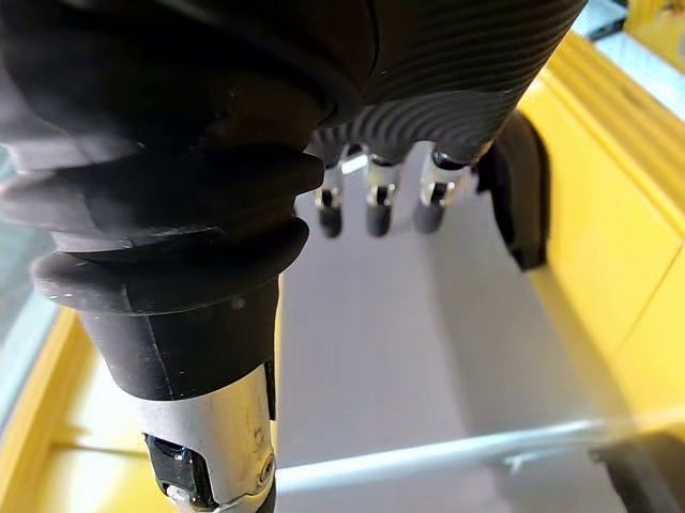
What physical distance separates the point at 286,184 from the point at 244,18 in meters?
0.027

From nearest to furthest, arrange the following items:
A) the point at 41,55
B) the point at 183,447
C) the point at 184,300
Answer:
the point at 41,55 < the point at 184,300 < the point at 183,447

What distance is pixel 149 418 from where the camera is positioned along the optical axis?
0.079 metres

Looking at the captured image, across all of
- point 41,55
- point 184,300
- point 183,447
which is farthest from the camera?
point 183,447

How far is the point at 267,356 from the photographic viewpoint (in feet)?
0.277

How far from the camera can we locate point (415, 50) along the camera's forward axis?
0.211ft

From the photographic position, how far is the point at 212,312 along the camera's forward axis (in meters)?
0.067

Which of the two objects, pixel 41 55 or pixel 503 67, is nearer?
pixel 41 55

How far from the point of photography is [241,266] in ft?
0.209

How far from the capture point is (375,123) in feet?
0.306

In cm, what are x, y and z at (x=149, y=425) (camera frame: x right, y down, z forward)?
(-4.6, 3.9, 8.0)

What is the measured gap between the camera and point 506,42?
66mm

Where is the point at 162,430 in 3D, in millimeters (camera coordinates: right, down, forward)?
(-43, 40, 81)

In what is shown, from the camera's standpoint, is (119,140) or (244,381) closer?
(119,140)

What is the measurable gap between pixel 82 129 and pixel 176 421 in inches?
2.64

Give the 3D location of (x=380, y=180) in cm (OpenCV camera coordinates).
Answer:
(2.5, -4.8, 17.3)

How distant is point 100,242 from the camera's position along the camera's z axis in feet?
0.187

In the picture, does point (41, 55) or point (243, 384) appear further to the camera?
point (243, 384)

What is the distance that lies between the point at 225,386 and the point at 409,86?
3.33 inches

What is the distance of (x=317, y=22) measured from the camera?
49 millimetres

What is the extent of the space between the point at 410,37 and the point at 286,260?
0.050 m

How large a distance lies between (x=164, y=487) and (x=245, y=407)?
36 mm
